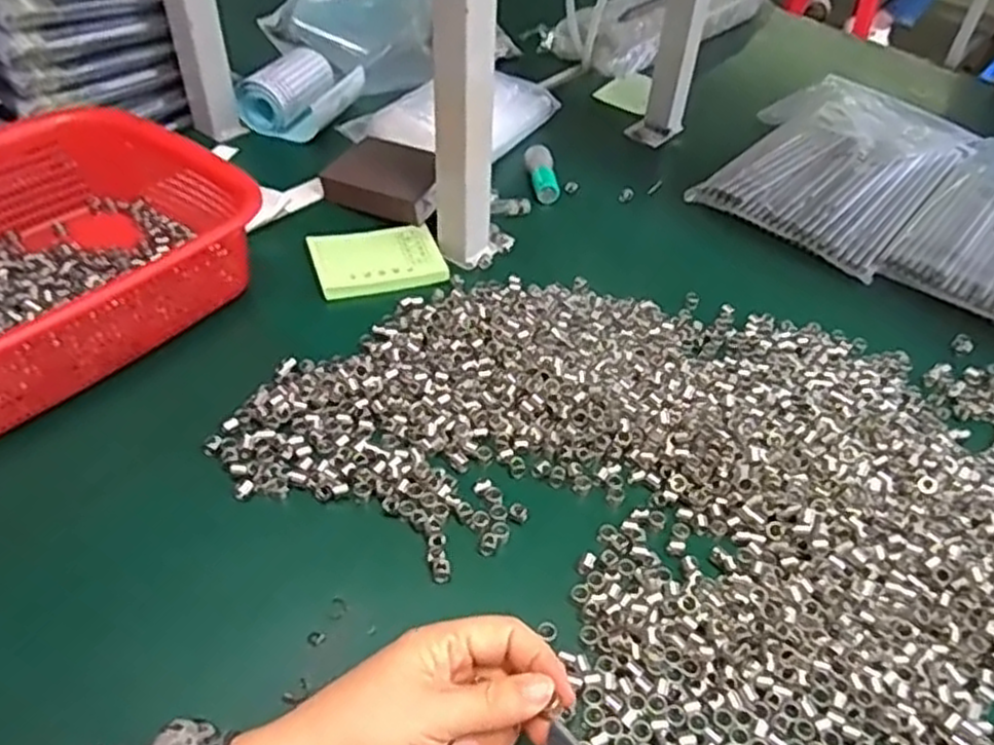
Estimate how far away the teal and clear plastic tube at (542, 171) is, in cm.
69.7
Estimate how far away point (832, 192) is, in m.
0.759
